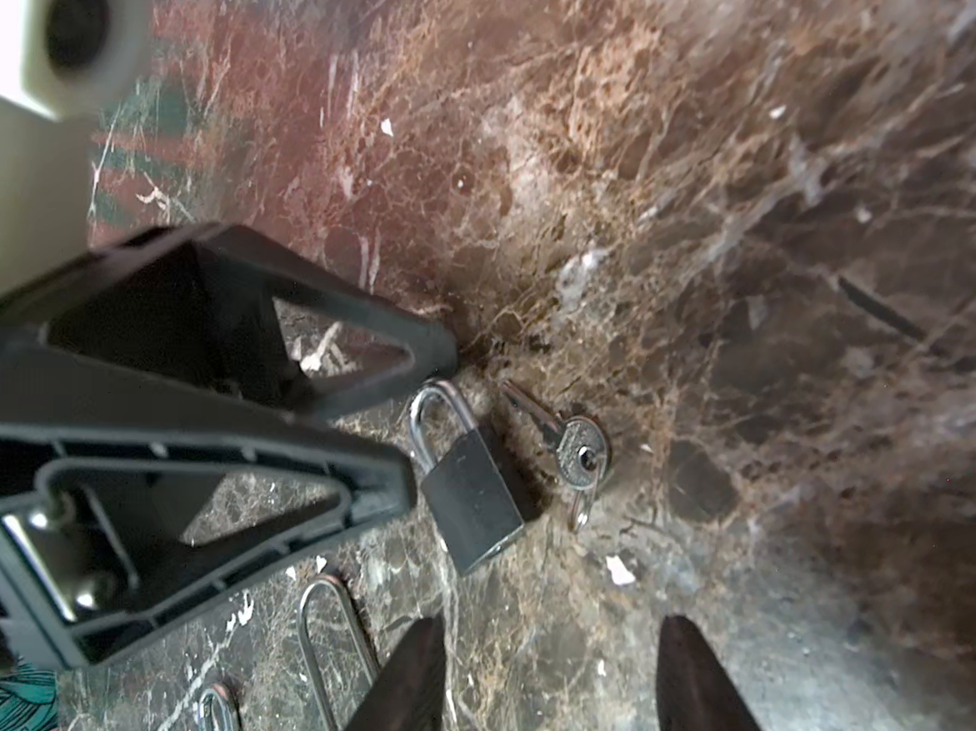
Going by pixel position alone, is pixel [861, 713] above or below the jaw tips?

Pixel [861, 713] appears below the jaw tips in the image.

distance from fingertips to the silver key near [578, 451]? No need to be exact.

Looks like 5 centimeters.

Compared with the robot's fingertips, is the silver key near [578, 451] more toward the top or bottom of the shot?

The silver key near [578, 451] is closer to the top edge than the robot's fingertips.

